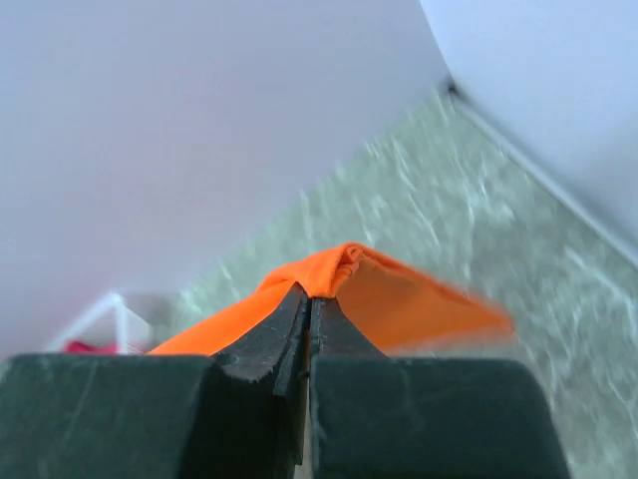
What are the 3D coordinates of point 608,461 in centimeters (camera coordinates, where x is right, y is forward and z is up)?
(28.9, 39.9, -23.0)

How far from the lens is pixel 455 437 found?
30mm

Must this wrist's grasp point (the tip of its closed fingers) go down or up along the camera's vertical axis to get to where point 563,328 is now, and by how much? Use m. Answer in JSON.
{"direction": "down", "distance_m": 0.092}

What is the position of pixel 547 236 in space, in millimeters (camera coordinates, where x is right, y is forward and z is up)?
(297, 525, 2)

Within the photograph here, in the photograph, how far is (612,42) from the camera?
0.310 metres

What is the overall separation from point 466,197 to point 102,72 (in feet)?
1.842

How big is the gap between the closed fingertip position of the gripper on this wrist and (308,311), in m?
0.041

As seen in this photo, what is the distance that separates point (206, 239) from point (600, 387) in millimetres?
700

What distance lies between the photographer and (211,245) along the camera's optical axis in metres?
0.840

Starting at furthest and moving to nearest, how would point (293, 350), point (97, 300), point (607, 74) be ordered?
point (97, 300) → point (607, 74) → point (293, 350)

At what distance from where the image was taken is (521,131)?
1.957 feet

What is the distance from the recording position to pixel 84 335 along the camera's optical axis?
884 millimetres

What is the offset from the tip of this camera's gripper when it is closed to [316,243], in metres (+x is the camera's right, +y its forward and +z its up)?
(-0.015, 0.591, 0.006)

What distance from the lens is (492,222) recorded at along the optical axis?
57.5cm

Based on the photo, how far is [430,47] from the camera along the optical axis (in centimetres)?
67.9

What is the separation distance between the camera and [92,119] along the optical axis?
576 millimetres

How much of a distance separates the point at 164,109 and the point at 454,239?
0.488 meters

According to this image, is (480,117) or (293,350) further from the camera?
(480,117)

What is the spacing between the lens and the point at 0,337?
0.826 meters

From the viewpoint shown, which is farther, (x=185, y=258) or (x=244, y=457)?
(x=185, y=258)

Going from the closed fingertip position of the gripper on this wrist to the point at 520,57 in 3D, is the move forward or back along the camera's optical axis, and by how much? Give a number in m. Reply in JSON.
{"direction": "forward", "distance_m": 0.303}

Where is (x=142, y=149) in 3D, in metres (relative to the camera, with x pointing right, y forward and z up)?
(-0.302, 0.636, 0.144)

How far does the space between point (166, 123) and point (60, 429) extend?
66.4cm

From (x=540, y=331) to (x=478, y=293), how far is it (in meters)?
0.091

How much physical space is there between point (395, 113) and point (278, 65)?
0.827 feet

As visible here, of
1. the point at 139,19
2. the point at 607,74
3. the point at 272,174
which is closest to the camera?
the point at 607,74

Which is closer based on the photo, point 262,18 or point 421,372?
point 421,372
